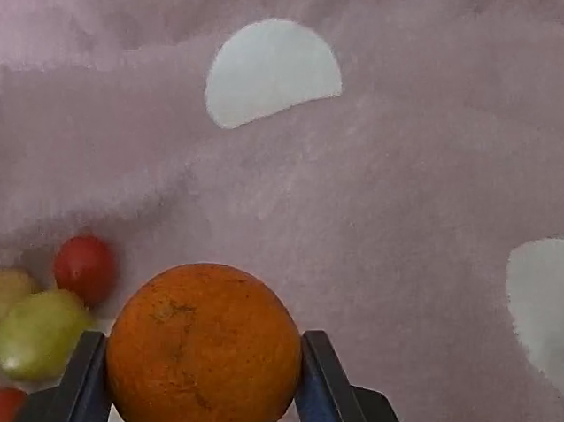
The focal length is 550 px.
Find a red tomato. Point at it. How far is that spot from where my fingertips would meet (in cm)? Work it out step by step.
Where the fingertips would meet: at (209, 354), depth ≈ 12.9 cm
Red tomato: at (86, 267), depth ≈ 22.2 cm
Forward = object depth - fingertip depth = 22.2 - 12.9 = 9.3 cm
Right of the fingertips ≈ -5.0 cm
Down from the fingertips ≈ -1.0 cm
Total distance = sqrt(forward^2 + right^2 + down^2) = sqrt(9.3^2 + (-5.0)^2 + (-1.0)^2) = 10.6 cm
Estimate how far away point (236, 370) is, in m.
0.095
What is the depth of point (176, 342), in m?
0.096
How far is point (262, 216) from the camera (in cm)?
21.4
